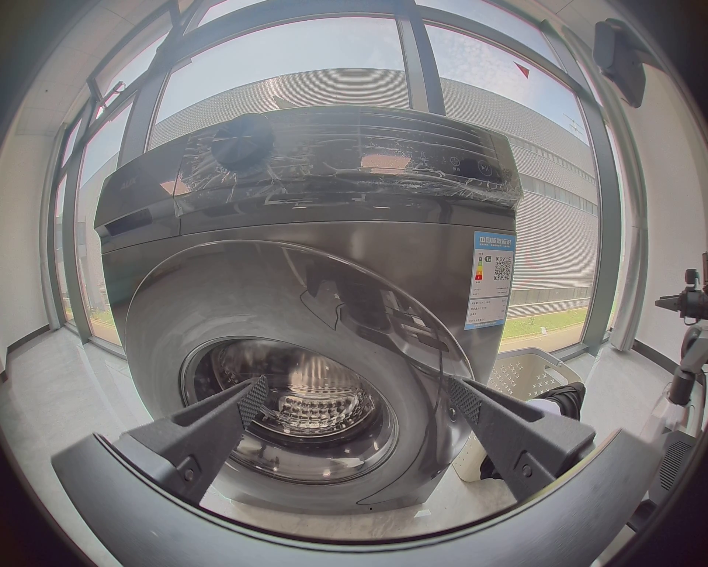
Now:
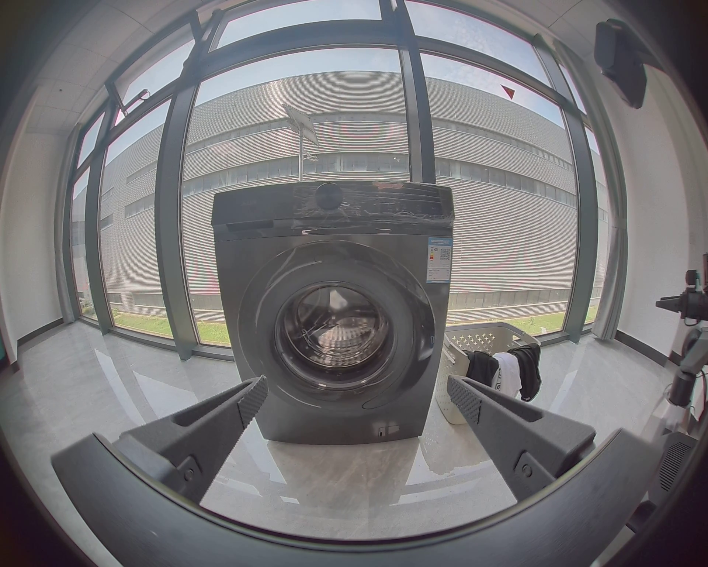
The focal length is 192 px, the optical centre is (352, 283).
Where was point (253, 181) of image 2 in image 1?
hidden
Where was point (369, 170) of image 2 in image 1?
hidden
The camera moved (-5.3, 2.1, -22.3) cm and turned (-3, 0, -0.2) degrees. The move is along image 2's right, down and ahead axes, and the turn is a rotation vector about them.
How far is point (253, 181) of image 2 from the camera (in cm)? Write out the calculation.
Match in image 1: hidden, so can't triangulate
Estimated depth ≈ 91.7 cm
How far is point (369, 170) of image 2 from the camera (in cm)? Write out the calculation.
Match in image 1: hidden, so can't triangulate
Estimated depth ≈ 90.0 cm
